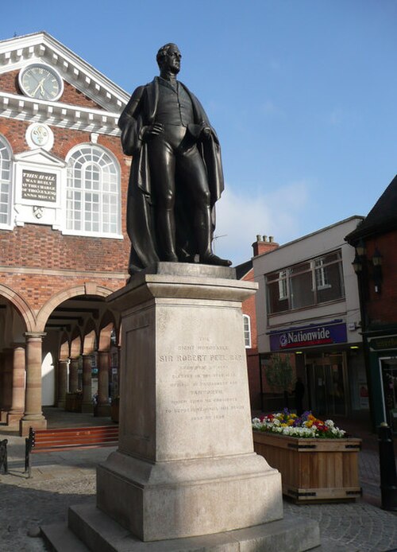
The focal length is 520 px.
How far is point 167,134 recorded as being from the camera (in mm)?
5602

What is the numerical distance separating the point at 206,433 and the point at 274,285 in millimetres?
20850

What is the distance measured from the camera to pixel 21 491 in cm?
827

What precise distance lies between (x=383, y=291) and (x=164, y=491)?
14924 mm

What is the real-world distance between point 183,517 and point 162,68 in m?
4.63

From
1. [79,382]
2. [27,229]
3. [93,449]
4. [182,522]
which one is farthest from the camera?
[79,382]

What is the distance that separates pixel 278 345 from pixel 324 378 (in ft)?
8.44

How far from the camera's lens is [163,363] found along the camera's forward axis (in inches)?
184

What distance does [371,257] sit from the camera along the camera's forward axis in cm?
1811

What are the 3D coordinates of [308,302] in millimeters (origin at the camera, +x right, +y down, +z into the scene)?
(4846, 1172, 22984)

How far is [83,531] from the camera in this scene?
4.88 metres

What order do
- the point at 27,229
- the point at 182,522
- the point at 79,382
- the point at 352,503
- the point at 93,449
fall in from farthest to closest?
the point at 79,382, the point at 27,229, the point at 93,449, the point at 352,503, the point at 182,522

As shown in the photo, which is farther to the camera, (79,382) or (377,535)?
(79,382)

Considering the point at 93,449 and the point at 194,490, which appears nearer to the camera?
the point at 194,490

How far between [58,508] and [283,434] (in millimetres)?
3243

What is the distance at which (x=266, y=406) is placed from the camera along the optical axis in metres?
27.2

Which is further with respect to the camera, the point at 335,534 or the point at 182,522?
the point at 335,534

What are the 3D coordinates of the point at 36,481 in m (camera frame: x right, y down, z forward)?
(-2.88, 3.64, 9.26)

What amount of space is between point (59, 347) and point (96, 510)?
1037 inches

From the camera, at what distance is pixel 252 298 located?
3628 centimetres

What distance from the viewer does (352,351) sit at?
2248 centimetres

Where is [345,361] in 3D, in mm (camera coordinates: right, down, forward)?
(6353, 3682, 22500)

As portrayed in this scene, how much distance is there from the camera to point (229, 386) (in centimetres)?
489
